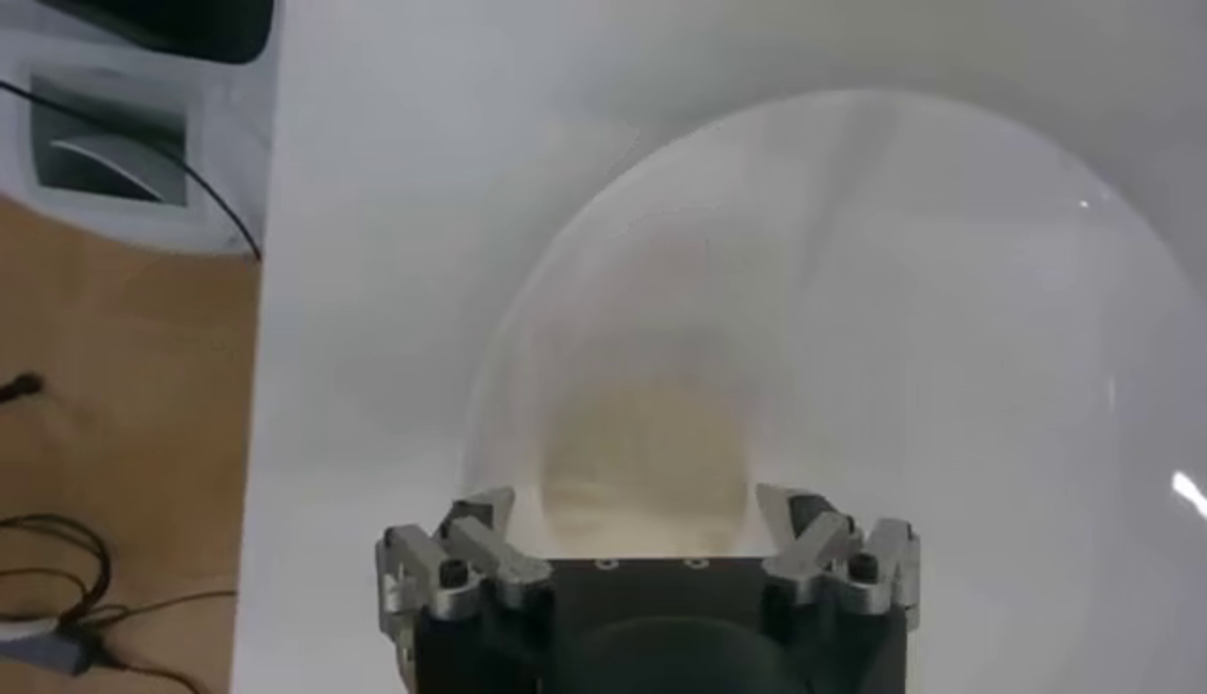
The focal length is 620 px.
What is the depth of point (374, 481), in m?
0.251
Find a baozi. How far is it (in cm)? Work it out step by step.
Pixel: (638, 444)
Opposite edges: (542, 466), (745, 466)
Apparent size = 745 - 542 = 203 px
True size ~ 8.3 cm
Distance from the camera = focal length * true size / apparent size = 620 * 8.3 / 203 = 25.3 cm
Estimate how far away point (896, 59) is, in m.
0.252
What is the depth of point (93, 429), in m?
0.953
